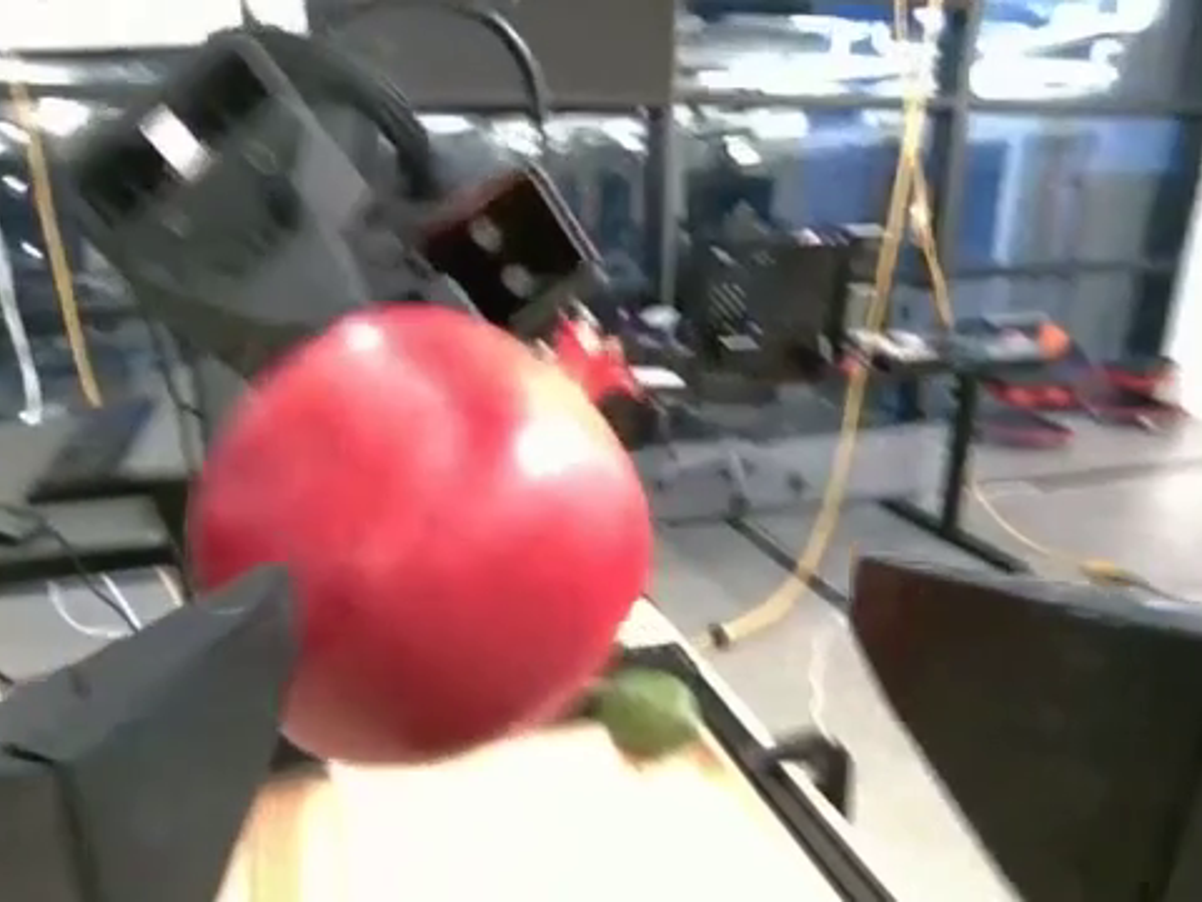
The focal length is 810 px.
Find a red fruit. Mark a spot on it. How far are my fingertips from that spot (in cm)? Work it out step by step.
Where the fingertips would meet: at (583, 588), depth ≈ 10.9 cm
Red fruit: at (419, 467), depth ≈ 14.4 cm
Forward = object depth - fingertip depth = 14.4 - 10.9 = 3.5 cm
Right of the fingertips ≈ -2.6 cm
Down from the fingertips ≈ -1.6 cm
Distance = √(forward² + right² + down²) = √(3.5² + (-2.6)² + (-1.6)²) = 4.6 cm
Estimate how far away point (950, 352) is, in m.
2.640
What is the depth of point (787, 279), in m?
2.433
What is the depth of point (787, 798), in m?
0.593
